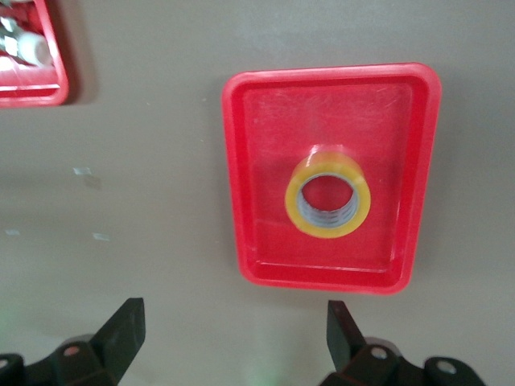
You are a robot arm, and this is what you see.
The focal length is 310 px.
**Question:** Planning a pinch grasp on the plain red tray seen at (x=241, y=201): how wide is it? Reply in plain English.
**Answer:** It's about 0.265 m across.

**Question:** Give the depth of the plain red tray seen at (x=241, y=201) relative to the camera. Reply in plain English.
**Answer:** 0.468 m or so.

